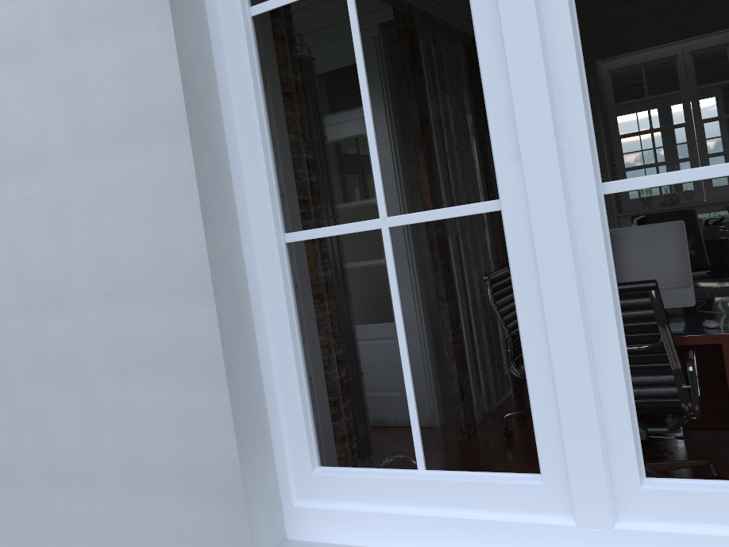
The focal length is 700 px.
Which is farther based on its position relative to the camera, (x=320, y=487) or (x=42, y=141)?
(x=42, y=141)

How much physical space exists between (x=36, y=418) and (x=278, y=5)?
160cm

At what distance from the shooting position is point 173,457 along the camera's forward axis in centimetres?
207

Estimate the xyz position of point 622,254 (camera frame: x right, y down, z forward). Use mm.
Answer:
(1292, -96, 3534)

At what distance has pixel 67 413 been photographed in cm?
227

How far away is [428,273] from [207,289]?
602 centimetres

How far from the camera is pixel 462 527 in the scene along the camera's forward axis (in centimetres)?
151

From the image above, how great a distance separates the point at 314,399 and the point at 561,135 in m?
2.17

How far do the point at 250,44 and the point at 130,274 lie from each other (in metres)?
0.81

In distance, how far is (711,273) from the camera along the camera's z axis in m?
4.99

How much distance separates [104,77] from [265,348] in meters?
0.98

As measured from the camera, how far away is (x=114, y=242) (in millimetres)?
2085

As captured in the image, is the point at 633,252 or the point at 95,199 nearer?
the point at 95,199

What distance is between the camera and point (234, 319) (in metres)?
1.64

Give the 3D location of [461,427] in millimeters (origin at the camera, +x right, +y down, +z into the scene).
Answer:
(611, 966, 4482)

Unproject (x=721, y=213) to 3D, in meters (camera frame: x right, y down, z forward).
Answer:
(4.92, -0.83, 9.70)

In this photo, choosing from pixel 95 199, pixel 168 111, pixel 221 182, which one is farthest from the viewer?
pixel 95 199

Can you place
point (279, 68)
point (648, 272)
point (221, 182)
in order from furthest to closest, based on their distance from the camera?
point (648, 272) → point (279, 68) → point (221, 182)

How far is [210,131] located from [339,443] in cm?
206

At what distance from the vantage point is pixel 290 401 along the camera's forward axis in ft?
5.58

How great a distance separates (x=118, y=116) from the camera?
202 centimetres

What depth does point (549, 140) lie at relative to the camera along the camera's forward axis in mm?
1323

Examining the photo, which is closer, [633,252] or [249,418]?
[249,418]
